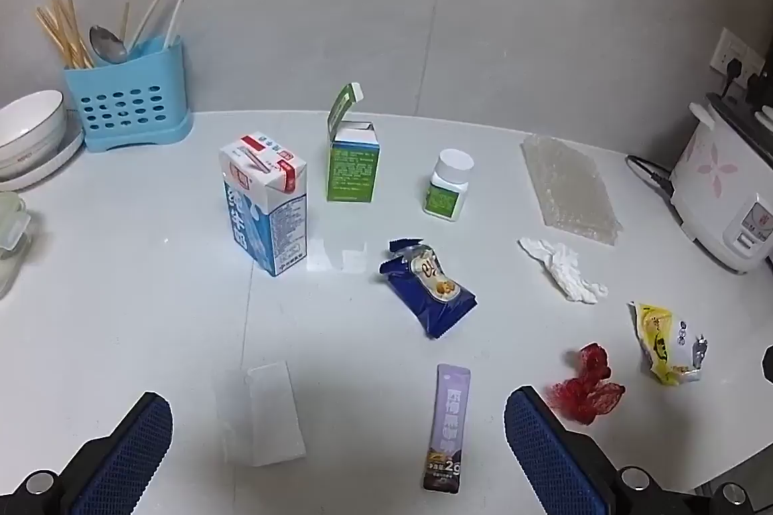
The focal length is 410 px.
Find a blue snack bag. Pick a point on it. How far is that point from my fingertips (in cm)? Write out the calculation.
Where the fingertips would meet: pixel (336, 392), depth ~ 13.1 cm
Blue snack bag: pixel (432, 296), depth ~ 32.8 cm
Forward = object depth - fingertip depth = 32.8 - 13.1 = 19.7 cm
Right of the fingertips ~ 7.7 cm
Down from the fingertips ~ -2.6 cm
Straight-line distance = sqrt(forward**2 + right**2 + down**2) = sqrt(19.7**2 + 7.7**2 + (-2.6)**2) = 21.3 cm
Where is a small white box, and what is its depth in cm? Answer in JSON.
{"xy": [264, 175], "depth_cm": 28.5}
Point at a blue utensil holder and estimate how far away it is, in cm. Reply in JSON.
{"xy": [130, 102], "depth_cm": 43.2}
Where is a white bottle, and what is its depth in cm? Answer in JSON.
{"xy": [447, 190], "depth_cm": 39.4}
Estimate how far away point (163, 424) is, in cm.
9.3
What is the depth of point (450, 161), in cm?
38.0
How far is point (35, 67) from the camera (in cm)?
42.6
